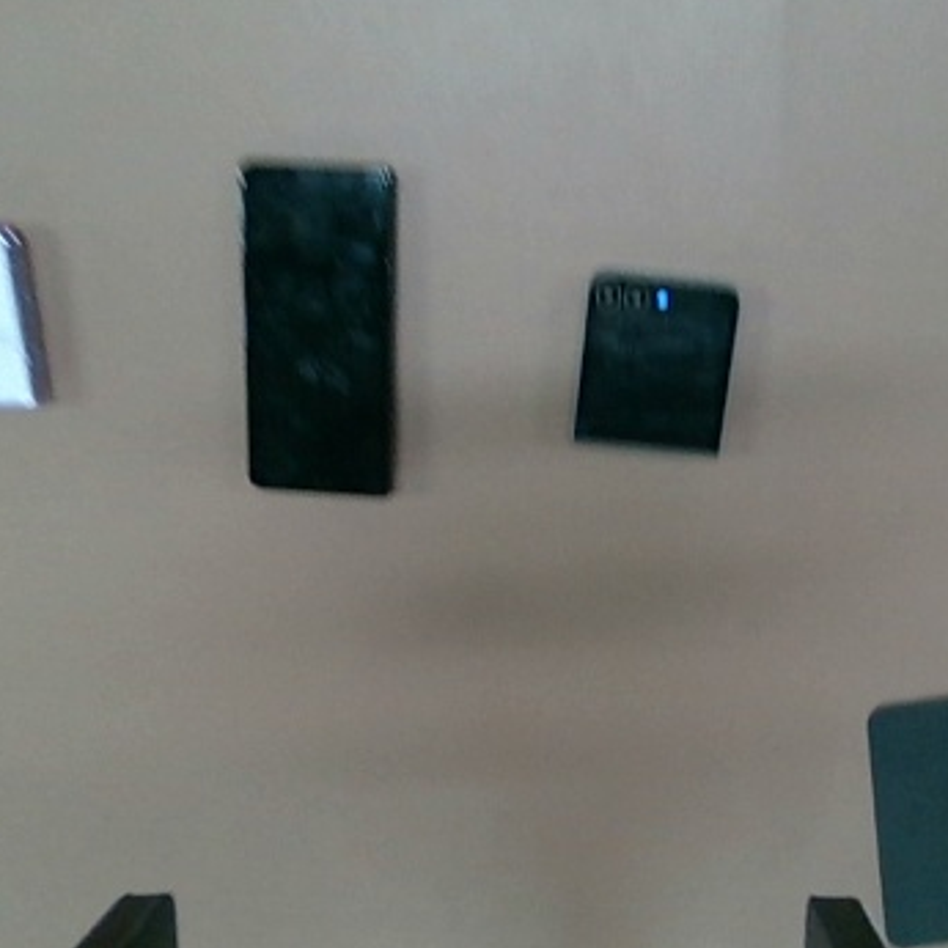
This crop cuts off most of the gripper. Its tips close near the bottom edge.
1. Gripper needs to face the long slim black phone near (320, 328). What's the shift across and up/down? No need to be exact.
Correction is 4in left and 5in up.
2. How much reach is still needed along the approach axis to get level with the long slim black phone near (320, 328)? No need to be exact.
I'd say 14in.
